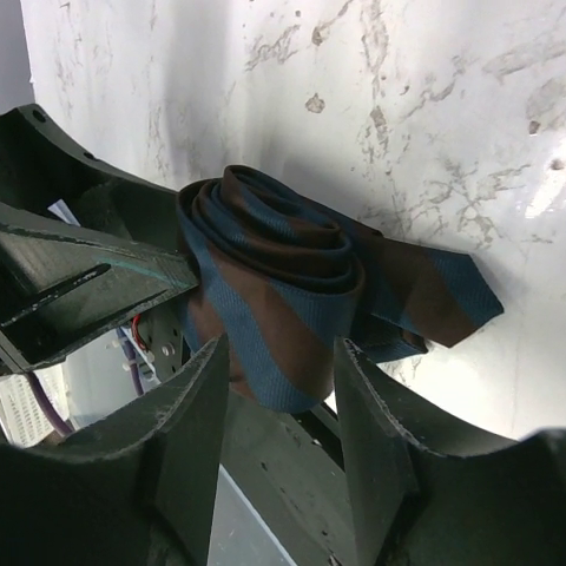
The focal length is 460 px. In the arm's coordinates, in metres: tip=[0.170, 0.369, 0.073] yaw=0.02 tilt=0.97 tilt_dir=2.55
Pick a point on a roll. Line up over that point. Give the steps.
Roll: pixel (277, 301)
Where the gripper would land: (336, 325)
Offset right in the picture ≈ -0.015 m
Offset up in the picture ≈ 0.008 m
Picture right, in the arm's axes = (cos(yaw), sin(yaw)) = (cos(0.02), sin(0.02)) = (1.000, 0.020)
Picture up, in the arm's axes = (-sin(yaw), cos(yaw)) = (-0.020, 1.000)
Move = offset right · picture right + offset up · picture up = -0.015 · (1.000, 0.020) + 0.008 · (-0.020, 1.000) = (-0.015, 0.008) m
Goal = tip + move = (0.170, 0.369) + (-0.015, 0.008) = (0.155, 0.377) m
Distance to move = √((-0.015)² + 0.008²) = 0.017 m
Lined up before the move (within 0.02 m)? 0.017 < 0.02, so yes
